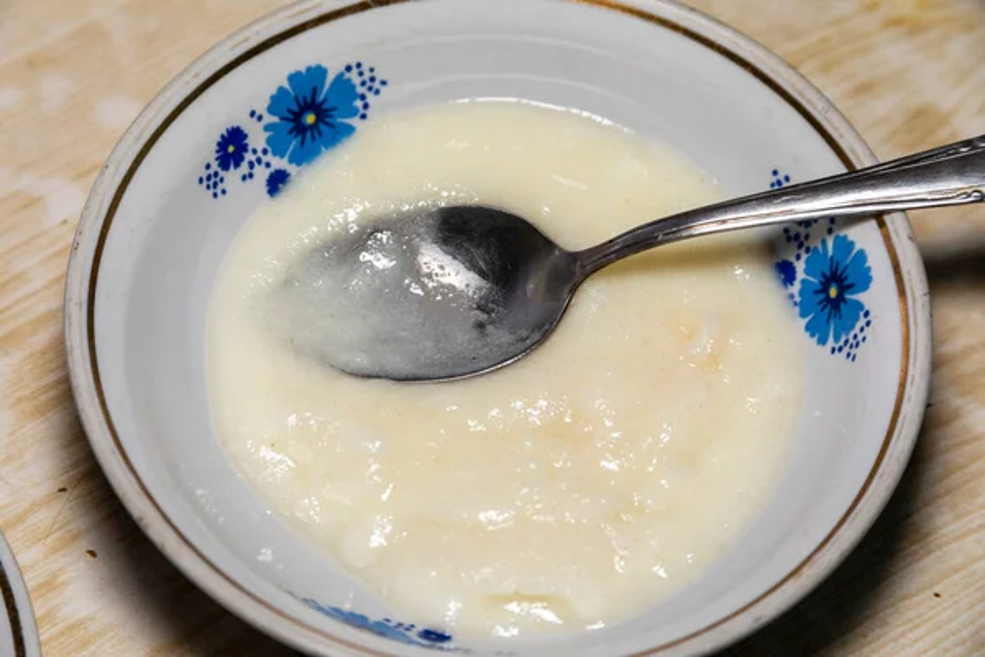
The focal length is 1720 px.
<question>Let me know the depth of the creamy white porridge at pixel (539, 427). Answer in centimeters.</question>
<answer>Close to 37.1 centimeters.</answer>
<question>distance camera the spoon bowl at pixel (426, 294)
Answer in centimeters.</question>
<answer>I'd say 39.2 centimeters.</answer>
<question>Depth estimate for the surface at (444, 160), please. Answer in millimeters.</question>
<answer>It's about 413 millimeters away.</answer>
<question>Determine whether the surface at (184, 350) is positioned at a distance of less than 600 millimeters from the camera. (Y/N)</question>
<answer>Y</answer>
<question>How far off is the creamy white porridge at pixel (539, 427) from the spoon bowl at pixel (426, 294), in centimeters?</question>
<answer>It comes to 4.4 centimeters.</answer>
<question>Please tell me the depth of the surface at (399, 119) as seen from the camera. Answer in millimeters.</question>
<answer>About 417 millimeters from the camera.</answer>
